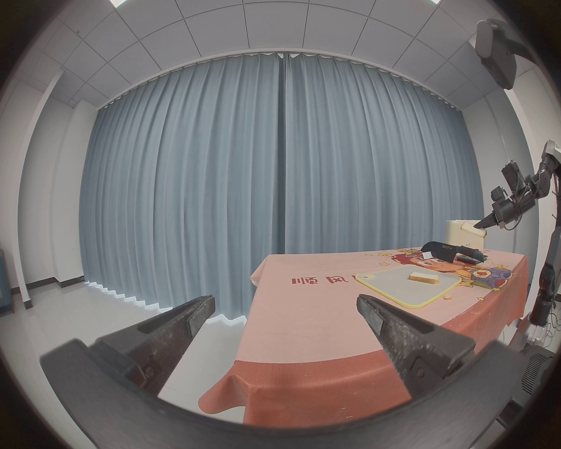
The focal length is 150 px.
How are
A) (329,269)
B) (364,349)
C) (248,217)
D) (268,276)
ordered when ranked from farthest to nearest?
(248,217) > (329,269) > (268,276) > (364,349)

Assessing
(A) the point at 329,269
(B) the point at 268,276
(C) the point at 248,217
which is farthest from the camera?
(C) the point at 248,217

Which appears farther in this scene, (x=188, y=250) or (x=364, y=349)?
(x=188, y=250)

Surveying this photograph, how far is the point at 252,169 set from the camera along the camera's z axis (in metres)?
1.168

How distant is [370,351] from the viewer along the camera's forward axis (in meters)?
0.133

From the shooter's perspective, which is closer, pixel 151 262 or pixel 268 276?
pixel 268 276

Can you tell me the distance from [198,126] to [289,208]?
1.173 meters

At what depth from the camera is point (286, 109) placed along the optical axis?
1.154 metres

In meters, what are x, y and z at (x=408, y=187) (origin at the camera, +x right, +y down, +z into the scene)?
(1.261, -0.366, 1.222)

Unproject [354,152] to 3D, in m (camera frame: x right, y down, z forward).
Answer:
(0.650, -0.643, 1.198)

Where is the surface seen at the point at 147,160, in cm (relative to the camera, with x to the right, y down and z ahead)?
(-135.4, -65.3, 116.5)

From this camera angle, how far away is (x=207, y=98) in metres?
1.170

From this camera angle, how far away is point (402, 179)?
48.15 inches

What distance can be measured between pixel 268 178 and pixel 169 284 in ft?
4.417

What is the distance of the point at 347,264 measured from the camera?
0.519m

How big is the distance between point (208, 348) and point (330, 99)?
2.364m

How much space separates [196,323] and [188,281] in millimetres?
1447

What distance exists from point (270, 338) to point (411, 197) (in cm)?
173.9

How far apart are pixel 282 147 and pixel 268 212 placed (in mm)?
560

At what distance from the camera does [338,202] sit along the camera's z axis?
120.6cm

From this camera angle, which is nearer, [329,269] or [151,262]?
[329,269]

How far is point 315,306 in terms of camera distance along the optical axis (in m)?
0.255

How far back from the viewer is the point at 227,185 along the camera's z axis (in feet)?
3.879
